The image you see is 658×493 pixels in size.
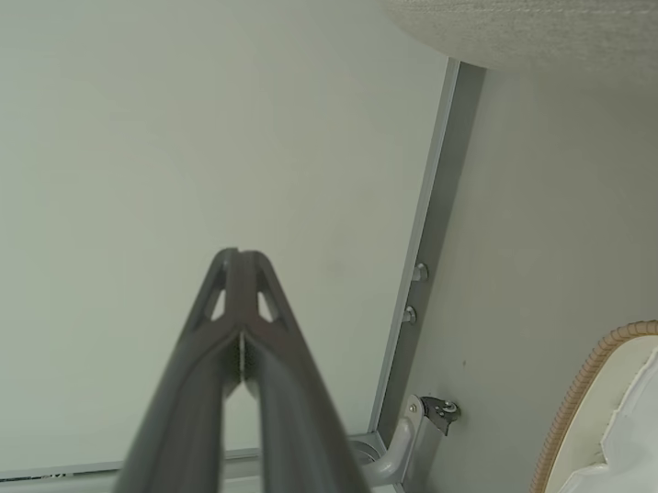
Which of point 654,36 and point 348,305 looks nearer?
point 654,36

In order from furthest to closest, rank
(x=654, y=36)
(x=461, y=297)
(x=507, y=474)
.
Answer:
(x=461, y=297) > (x=507, y=474) > (x=654, y=36)

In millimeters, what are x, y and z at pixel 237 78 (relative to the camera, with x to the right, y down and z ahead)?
(-126, -237, 613)

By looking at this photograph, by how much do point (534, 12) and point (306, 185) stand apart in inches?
20.30

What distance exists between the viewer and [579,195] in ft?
2.039

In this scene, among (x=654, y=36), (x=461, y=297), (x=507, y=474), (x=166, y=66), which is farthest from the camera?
(x=461, y=297)

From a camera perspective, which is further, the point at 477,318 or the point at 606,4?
the point at 477,318

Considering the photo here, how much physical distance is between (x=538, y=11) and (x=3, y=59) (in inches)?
23.50

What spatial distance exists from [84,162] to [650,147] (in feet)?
2.235

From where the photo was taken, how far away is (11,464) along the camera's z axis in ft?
2.679

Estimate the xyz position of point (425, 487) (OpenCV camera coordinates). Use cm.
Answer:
(18.8, 49.0, 100.0)

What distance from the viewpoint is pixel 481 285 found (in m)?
0.806

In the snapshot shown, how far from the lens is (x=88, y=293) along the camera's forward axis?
69.1cm

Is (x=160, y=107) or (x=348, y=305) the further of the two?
(x=348, y=305)

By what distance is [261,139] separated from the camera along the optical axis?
666 mm

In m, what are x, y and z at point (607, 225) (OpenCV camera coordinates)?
(0.311, -0.025, 0.589)

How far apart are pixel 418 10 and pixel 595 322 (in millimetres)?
459

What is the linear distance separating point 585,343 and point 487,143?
0.319m

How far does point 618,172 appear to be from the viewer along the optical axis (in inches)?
22.53

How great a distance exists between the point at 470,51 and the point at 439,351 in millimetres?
692

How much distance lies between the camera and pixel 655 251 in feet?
1.771

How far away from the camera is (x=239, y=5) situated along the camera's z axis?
571mm

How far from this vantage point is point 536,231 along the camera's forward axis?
0.690m
